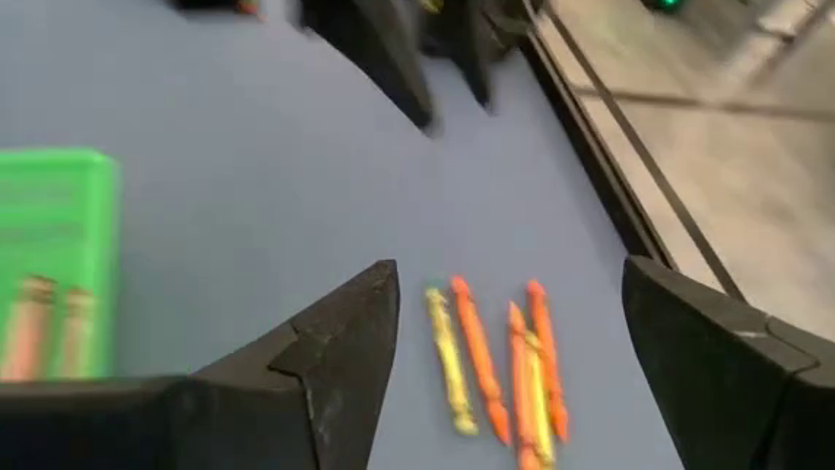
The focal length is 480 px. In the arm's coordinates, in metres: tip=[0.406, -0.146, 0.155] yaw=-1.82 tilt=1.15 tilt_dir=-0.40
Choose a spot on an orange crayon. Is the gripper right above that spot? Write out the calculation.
Orange crayon: pixel (536, 289)
Going straight down, the gripper lands at: (380, 466)
Gap right in the picture ≈ 0.086 m
Gap up in the picture ≈ 0.109 m
Picture right, in the arm's axes = (cos(yaw), sin(yaw)) = (cos(-1.82), sin(-1.82)) = (-0.247, -0.969)
Picture up, in the arm's axes = (-sin(yaw), cos(yaw)) = (0.969, -0.247)
Move = gap right · picture right + gap up · picture up = 0.086 · (-0.247, -0.969) + 0.109 · (0.969, -0.247) = (0.084, -0.110) m
New position = tip + move = (0.406, -0.146) + (0.084, -0.110) = (0.490, -0.256) m
Length of the move = √(0.084² + (-0.110)²) = 0.138 m
Lined up (within 0.02 m)? 0.138 ≥ 0.02, so no
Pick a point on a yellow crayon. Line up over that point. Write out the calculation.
Yellow crayon: pixel (445, 343)
Going straight down, the gripper lands at: (380, 466)
Gap right in the picture ≈ 0.027 m
Gap up in the picture ≈ 0.061 m
Picture right, in the arm's axes = (cos(yaw), sin(yaw)) = (cos(-1.82), sin(-1.82)) = (-0.247, -0.969)
Picture up, in the arm's axes = (-sin(yaw), cos(yaw)) = (0.969, -0.247)
Move = gap right · picture right + gap up · picture up = 0.027 · (-0.247, -0.969) + 0.061 · (0.969, -0.247) = (0.052, -0.041) m
New position = tip + move = (0.406, -0.146) + (0.052, -0.041) = (0.458, -0.187) m
Length of the move = √(0.052² + (-0.041)²) = 0.066 m
Lined up already (within 0.02 m)? 0.066 ≥ 0.02, so no
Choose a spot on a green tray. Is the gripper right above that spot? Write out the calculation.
Green tray: pixel (56, 180)
Going straight down, the gripper lands at: (380, 466)
Gap right in the picture ≈ -0.164 m
Gap up in the picture ≈ 0.086 m
Picture right, in the arm's axes = (cos(yaw), sin(yaw)) = (cos(-1.82), sin(-1.82)) = (-0.247, -0.969)
Picture up, in the arm's axes = (-sin(yaw), cos(yaw)) = (0.969, -0.247)
Move = gap right · picture right + gap up · picture up = -0.164 · (-0.247, -0.969) + 0.086 · (0.969, -0.247) = (0.124, 0.138) m
New position = tip + move = (0.406, -0.146) + (0.124, 0.138) = (0.530, -0.008) m
Length of the move = √(0.124² + 0.138²) = 0.186 m
Lined up (within 0.02 m)? 0.186 ≥ 0.02, so no
